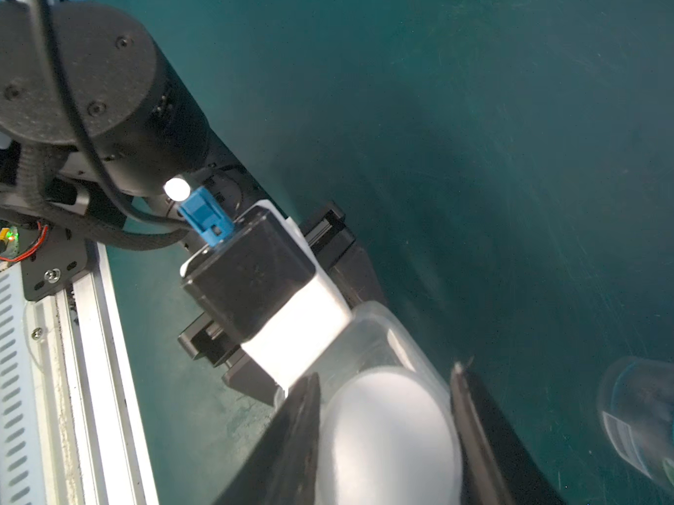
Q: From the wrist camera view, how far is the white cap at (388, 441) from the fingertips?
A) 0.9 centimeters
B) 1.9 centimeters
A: B)
